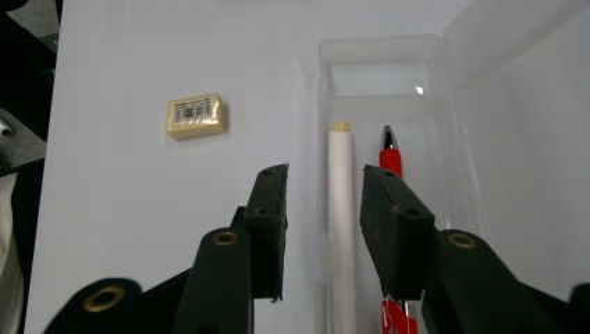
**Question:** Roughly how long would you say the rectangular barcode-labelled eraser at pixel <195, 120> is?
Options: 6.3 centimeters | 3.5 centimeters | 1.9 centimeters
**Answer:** 3.5 centimeters

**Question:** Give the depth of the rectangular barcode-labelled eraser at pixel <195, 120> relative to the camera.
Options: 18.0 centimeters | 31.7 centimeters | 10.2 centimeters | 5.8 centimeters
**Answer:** 18.0 centimeters

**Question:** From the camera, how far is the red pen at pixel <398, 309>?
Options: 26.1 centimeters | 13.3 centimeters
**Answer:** 13.3 centimeters

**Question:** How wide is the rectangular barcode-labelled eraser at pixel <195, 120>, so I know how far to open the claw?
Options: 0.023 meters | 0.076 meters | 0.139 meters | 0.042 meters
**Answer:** 0.023 meters

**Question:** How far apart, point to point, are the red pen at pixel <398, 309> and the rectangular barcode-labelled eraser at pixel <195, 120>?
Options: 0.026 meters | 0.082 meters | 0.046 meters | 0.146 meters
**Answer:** 0.146 meters

